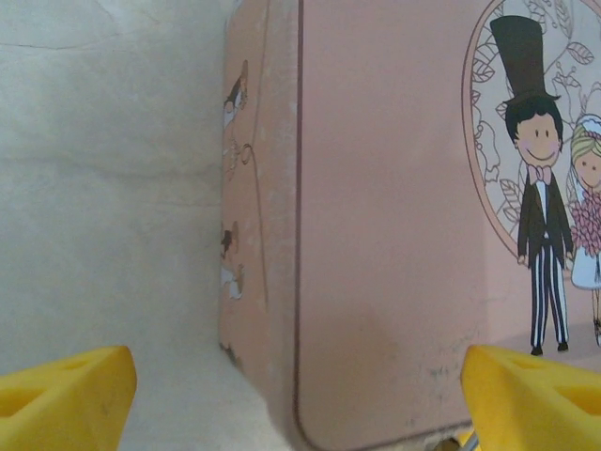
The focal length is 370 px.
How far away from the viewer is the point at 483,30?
125 millimetres

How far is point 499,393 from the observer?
78 mm

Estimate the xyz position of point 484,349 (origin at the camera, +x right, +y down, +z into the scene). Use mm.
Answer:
(44, 29, 86)

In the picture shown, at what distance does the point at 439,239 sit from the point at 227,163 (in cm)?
9.4

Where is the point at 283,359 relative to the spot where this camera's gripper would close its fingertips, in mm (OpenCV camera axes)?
(-4, -1, 1)

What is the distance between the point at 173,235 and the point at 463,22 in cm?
13.7

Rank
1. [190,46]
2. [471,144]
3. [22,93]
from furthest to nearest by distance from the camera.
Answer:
1. [190,46]
2. [22,93]
3. [471,144]

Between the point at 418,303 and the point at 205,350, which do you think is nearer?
the point at 418,303

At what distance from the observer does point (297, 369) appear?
93mm

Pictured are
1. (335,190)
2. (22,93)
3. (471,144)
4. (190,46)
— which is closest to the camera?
(335,190)

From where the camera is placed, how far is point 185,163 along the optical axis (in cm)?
16.5

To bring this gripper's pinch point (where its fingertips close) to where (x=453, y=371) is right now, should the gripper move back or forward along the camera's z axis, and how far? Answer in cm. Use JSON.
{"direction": "forward", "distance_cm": 2.1}

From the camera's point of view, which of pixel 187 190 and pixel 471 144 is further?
pixel 187 190

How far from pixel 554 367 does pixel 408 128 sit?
71 mm

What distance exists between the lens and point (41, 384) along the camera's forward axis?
0.230 feet

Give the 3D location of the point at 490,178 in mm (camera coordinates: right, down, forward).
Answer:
(66, -16, 123)

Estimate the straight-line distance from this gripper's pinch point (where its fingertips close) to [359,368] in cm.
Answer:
1.8

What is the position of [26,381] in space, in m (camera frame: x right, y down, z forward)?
(-0.053, 0.030, 0.071)

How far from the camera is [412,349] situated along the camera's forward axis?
0.352 ft

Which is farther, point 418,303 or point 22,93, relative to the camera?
point 22,93

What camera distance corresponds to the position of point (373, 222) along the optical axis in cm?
10.4

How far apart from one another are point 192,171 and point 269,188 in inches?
2.90

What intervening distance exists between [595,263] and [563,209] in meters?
0.028

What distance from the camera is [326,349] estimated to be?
96mm

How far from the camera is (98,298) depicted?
148 millimetres

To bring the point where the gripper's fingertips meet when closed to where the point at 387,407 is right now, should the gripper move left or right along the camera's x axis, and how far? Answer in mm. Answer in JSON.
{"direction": "right", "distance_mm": 25}

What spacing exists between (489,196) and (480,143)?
0.018 m
